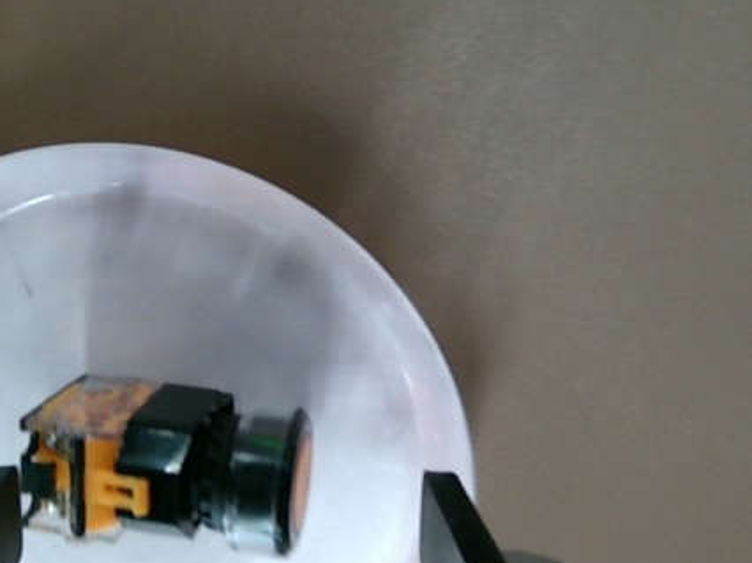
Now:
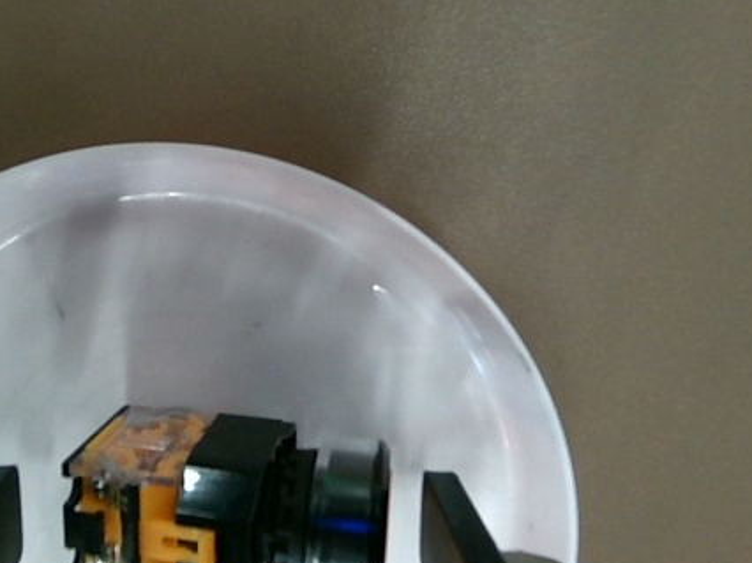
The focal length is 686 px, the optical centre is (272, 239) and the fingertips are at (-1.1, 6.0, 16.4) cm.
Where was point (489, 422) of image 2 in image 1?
[401, 399]
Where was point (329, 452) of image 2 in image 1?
[251, 417]
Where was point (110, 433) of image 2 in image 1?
[67, 396]
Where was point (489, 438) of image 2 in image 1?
[400, 412]
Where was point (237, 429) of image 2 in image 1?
[176, 396]
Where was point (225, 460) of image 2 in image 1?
[161, 421]
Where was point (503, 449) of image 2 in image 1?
[412, 421]
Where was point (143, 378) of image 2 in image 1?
[101, 350]
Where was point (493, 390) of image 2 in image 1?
[405, 370]
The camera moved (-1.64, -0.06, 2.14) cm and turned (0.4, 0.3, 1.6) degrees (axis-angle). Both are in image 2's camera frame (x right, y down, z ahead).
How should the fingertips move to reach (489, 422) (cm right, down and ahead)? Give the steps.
Match in image 1: (401, 399)
Lens distortion: small
Without the rotation = (401, 399) rotated by (-0.4, -0.3, -1.6) degrees = (402, 400)
Shift in x = 402 − 489 = -87 px
Pixels from centre = 402 − 272 = 130 px
Depth = (focal length × move right − pixels from centre × move ahead) ÷ shift = (686 × (-1.64) − 130 × 2.14) ÷ (-87) = (-1125.04 − 278.2) ÷ (-87) = -1403.24 ÷ (-87) = 16.1 cm
Right of the camera = (x − centre x) × depth ÷ focal length = (489 − 272) × 16.1 ÷ 686 = 5.1 cm
Down from the camera = (y − centre y) × depth ÷ focal length = (422 − 239) × 16.1 ÷ 686 = 4.3 cm
Offset = (right, down, depth) − fingertips = (5.1, 4.3, 16.1) − (-1.1, 6.0, 16.4) = (6.2, -1.7, -0.3) cm
Between the fingers? no
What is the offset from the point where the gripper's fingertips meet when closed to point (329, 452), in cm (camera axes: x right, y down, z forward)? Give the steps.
Match in image 1: (251, 417)
Lens distortion: small
Without the rotation = (251, 417) rotated by (-0.4, -0.3, -1.6) degrees = (252, 423)
Shift in x = 252 − 329 = -77 px
Pixels from centre = 252 − 272 = -20 px
Depth = (focal length × move right − pixels from centre × move ahead) ÷ shift = (686 × (-1.64) − (-20) × 2.14) ÷ (-77) = (-1125.04 − (-42.8)) ÷ (-77) = -1082.24 ÷ (-77) = 14.1 cm
Right of the camera = (x − centre x) × depth ÷ focal length = (329 − 272) × 14.1 ÷ 686 = 1.2 cm
Down from the camera = (y − centre y) × depth ÷ focal length = (452 − 239) × 14.1 ÷ 686 = 4.4 cm
Offset = (right, down, depth) − fingertips = (1.2, 4.4, 14.1) − (-1.1, 6.0, 16.4) = (2.3, -1.6, -2.3) cm
Between the fingers? maybe
